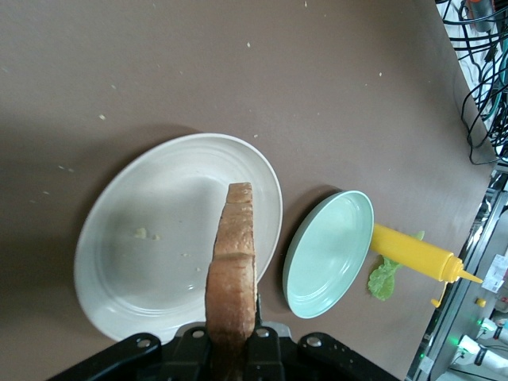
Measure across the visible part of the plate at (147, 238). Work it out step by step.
Real size: about 19.7 cm
Opposite edges: (80, 305), (270, 165)
Size in pixels = sqrt((270 - 80)^2 + (305 - 165)^2) = 236 px
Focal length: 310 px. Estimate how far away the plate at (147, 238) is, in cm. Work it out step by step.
Distance from the camera = focal length * real size / size in pixels = 310 * 19.7 / 236 = 25.9 cm
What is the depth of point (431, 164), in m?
0.67
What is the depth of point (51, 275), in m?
0.22
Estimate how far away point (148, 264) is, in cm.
25.5
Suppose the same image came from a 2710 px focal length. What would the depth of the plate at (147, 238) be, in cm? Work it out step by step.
Distance from the camera = focal length * real size / size in pixels = 2710 * 19.7 / 236 = 226.2 cm
